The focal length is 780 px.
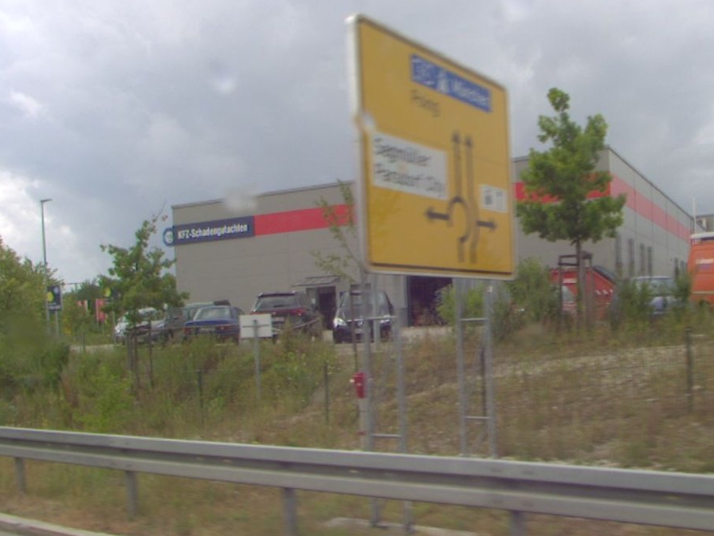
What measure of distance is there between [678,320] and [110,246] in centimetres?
1581

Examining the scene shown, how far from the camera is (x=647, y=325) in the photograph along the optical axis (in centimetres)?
1457

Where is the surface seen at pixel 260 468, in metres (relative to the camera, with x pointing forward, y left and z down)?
(6.22, 0.76, 1.54)

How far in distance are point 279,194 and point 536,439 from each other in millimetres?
32773

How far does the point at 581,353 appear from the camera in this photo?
14.4 m

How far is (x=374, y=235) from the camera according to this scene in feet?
21.1

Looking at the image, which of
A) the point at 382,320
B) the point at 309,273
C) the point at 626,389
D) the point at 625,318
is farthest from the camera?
the point at 309,273

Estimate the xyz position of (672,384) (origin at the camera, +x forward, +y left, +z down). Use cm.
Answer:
(1094, -462, 161)

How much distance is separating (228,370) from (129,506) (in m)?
13.8

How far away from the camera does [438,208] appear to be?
721 cm

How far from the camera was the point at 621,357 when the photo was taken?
42.2 feet

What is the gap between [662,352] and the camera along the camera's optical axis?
517 inches

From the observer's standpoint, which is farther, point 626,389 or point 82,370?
point 82,370

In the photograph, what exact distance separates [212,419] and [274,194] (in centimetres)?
2761

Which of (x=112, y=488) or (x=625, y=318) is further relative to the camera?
(x=625, y=318)

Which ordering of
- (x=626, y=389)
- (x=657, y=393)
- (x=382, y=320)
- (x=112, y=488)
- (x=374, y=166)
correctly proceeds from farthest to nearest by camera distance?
(x=382, y=320), (x=626, y=389), (x=657, y=393), (x=112, y=488), (x=374, y=166)

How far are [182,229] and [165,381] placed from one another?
23.3m

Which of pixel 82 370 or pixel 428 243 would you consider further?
pixel 82 370

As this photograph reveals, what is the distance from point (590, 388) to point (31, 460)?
782cm

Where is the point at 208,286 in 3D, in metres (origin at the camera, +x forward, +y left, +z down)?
(43.64, 7.98, 1.06)

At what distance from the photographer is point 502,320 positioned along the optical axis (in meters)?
17.2

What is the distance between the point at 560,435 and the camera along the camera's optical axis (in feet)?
29.8

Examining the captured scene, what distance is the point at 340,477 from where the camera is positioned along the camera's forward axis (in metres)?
5.76
